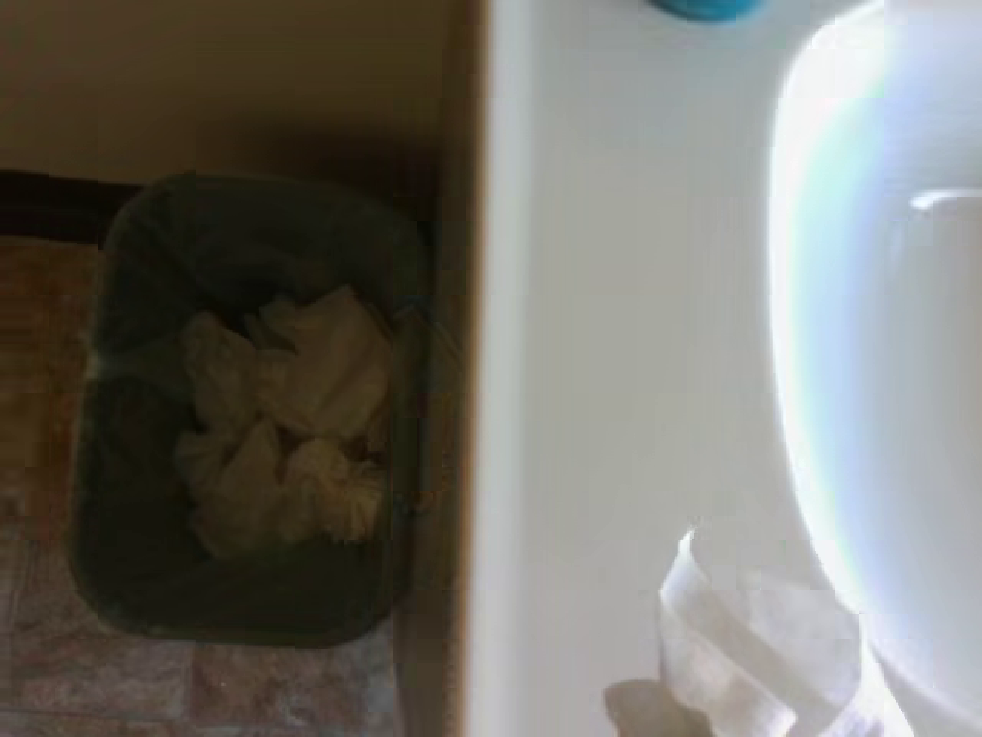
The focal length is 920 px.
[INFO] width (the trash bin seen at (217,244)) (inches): 10
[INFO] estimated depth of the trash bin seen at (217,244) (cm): 81
